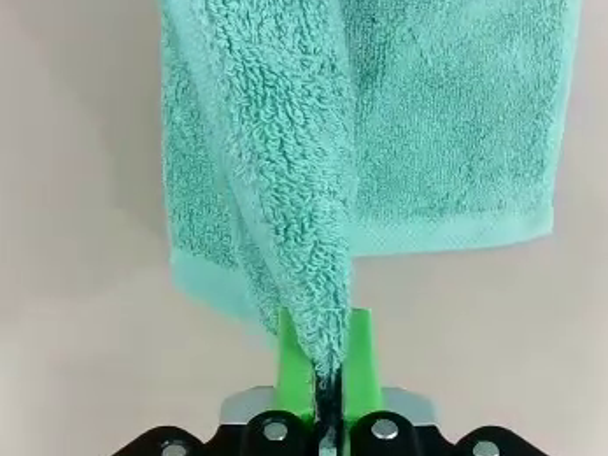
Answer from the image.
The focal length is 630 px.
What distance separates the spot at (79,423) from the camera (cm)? approximately 29.0 cm
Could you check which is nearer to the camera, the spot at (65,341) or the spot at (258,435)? the spot at (258,435)
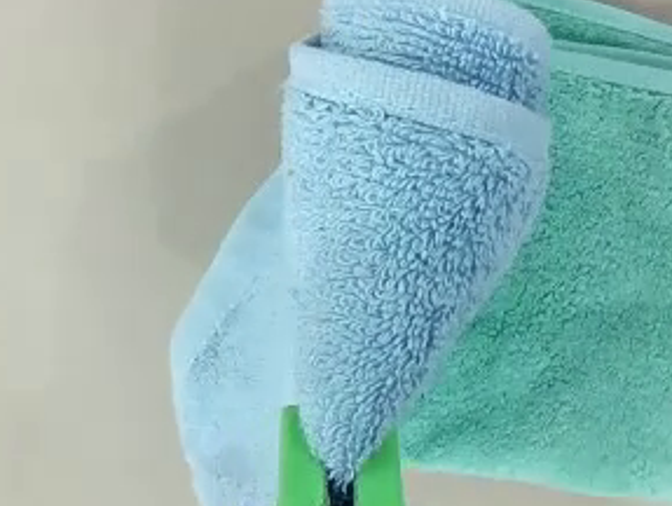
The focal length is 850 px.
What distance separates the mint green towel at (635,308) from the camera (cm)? approximately 29.6 cm
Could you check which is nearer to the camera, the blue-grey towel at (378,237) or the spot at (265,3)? the blue-grey towel at (378,237)
